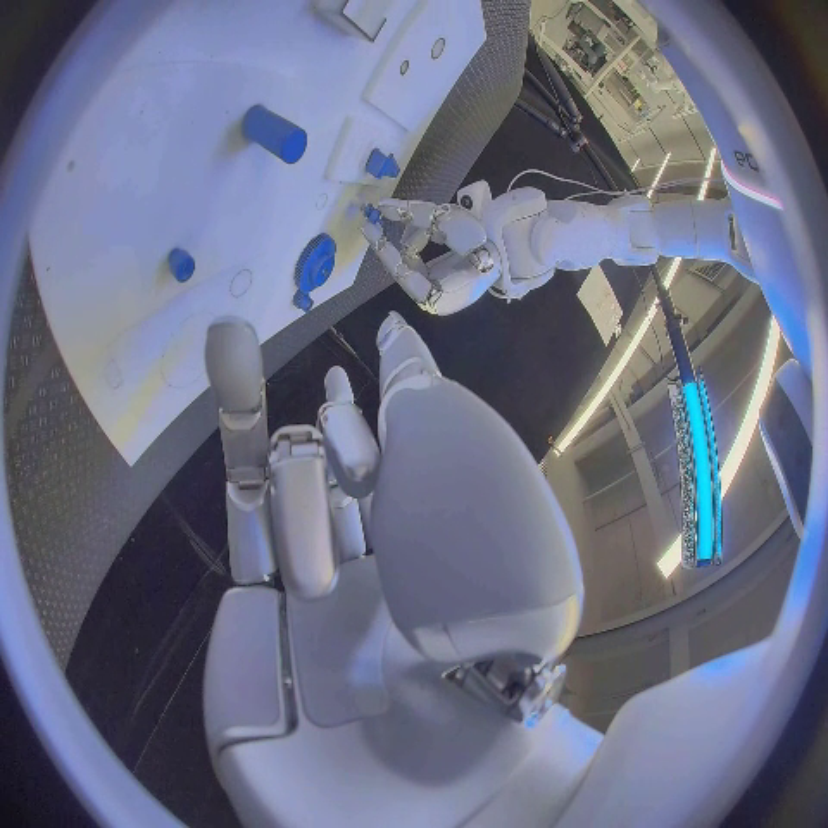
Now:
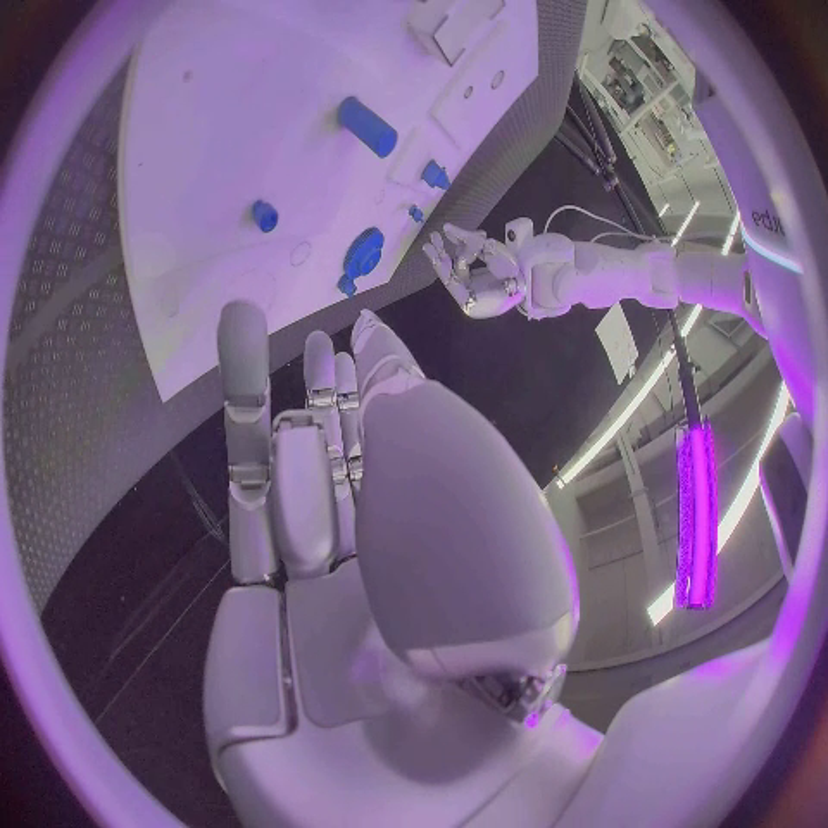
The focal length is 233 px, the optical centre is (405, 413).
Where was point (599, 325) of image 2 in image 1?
[580, 289]
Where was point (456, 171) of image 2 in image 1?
[407, 155]
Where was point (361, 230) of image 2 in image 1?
[307, 240]
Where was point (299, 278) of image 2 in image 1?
[246, 308]
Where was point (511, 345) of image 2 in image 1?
[492, 323]
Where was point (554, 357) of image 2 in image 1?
[537, 329]
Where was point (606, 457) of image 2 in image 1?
[600, 418]
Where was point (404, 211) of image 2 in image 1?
[354, 209]
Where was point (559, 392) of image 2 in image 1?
[546, 362]
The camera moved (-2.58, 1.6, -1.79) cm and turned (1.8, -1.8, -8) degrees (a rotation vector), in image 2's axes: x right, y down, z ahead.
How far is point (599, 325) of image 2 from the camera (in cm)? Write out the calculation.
Match in image 1: (580, 289)
Lens distortion: too large to triangulate
Depth by eye ≈ 83.0 cm
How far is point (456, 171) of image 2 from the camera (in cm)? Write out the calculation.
Match in image 1: (407, 155)
Lens distortion: too large to triangulate
Depth by eye ≈ 27.0 cm
